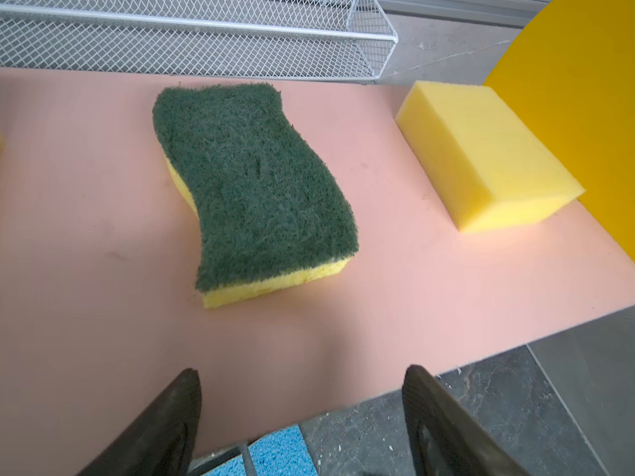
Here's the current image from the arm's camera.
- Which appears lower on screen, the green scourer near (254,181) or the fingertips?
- the fingertips
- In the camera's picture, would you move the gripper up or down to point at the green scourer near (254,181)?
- up
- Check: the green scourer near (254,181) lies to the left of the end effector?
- yes
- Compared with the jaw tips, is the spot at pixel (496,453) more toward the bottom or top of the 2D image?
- bottom
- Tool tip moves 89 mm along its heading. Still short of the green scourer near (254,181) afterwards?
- no
